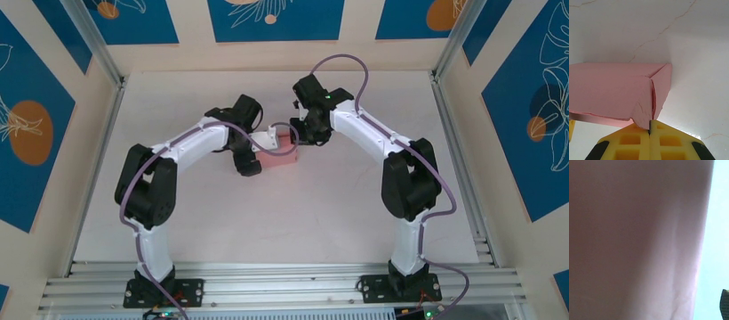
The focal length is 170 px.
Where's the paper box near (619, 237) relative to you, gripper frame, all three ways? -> Head 1.0 inches to the left, 0.5 inches up and 2.1 inches forward.
